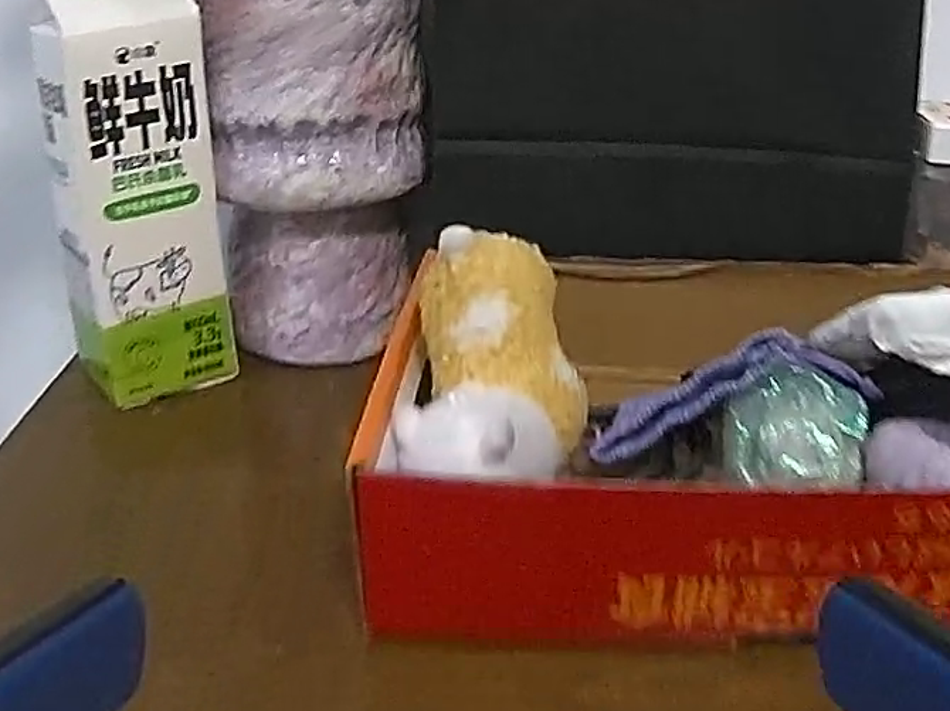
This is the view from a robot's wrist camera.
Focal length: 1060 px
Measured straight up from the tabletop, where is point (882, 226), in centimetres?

8.9 cm.

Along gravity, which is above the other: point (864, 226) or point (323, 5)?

Point (323, 5).

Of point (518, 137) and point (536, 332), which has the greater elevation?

Point (518, 137).

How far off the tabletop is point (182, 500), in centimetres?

0.0 cm.

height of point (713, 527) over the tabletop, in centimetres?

5.7 cm.

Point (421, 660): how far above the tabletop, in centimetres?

0.0 cm.

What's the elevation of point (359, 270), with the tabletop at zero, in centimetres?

5.4 cm.

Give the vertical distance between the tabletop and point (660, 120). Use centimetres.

13.9 cm.

